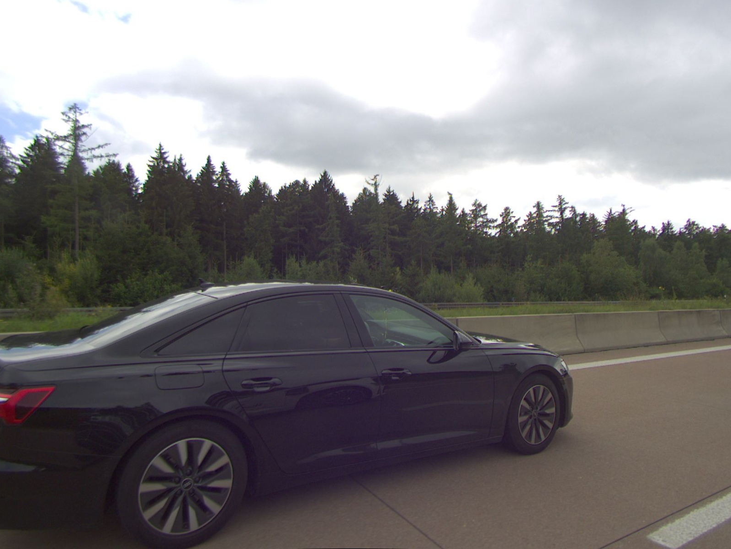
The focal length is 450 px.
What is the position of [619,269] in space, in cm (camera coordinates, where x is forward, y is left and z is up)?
(6959, -3858, 71)

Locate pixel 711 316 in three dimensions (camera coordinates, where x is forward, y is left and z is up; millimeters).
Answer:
(13692, -10301, -1203)

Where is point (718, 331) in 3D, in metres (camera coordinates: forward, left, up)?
(13.49, -10.36, -1.63)

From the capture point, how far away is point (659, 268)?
7930cm

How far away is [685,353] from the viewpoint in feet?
31.4

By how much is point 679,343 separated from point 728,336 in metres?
2.92

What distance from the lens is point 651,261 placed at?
264 ft

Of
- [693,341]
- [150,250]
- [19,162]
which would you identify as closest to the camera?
[693,341]

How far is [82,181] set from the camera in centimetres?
6251

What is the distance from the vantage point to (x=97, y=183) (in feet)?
258

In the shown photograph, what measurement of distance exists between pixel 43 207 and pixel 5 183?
6.08 meters

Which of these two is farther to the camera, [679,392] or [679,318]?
[679,318]

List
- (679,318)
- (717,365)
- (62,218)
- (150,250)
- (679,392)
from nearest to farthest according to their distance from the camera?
(679,392) → (717,365) → (679,318) → (150,250) → (62,218)

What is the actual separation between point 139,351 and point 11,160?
320 ft

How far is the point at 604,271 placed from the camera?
228 ft

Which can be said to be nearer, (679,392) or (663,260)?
(679,392)

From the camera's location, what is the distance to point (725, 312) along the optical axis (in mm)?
14285

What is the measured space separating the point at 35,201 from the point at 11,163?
25.1ft

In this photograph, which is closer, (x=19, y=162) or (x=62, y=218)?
(x=62, y=218)

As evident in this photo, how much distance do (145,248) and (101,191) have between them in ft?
162

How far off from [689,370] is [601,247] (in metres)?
71.7

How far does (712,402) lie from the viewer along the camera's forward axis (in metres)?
5.73

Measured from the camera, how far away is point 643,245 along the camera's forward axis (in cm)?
8111
